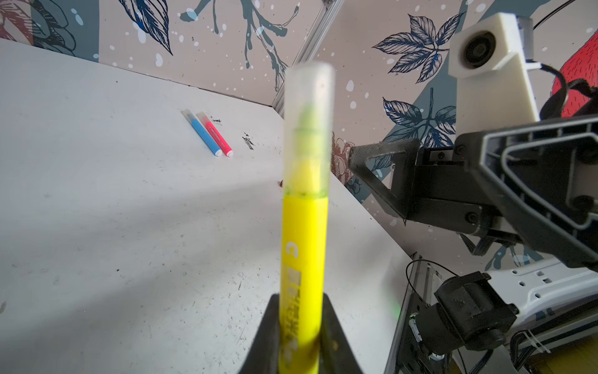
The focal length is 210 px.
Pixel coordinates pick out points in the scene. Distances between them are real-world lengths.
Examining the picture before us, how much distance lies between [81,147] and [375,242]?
0.596m

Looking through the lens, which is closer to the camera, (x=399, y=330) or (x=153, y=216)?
(x=153, y=216)

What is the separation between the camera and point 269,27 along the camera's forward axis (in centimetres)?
66.0

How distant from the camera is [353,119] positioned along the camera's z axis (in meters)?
0.727

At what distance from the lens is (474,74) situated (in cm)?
15.3

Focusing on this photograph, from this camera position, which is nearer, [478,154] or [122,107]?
[478,154]

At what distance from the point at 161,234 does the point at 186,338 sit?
115mm

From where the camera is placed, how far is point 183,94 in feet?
1.707

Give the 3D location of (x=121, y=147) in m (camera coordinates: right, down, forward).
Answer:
(-0.262, -0.048, 0.313)

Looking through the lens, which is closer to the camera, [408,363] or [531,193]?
[531,193]

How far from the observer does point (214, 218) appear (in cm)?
31.9

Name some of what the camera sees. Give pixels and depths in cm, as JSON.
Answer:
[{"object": "yellow marker", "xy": [304, 246], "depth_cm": 6.6}]

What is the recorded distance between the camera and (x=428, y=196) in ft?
0.587

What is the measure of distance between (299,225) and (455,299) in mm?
396

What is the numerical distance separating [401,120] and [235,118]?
1.615ft

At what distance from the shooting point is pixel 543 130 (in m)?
0.094

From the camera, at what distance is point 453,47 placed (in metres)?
0.163

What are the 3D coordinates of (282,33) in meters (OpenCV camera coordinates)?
(-0.050, -0.464, 0.701)
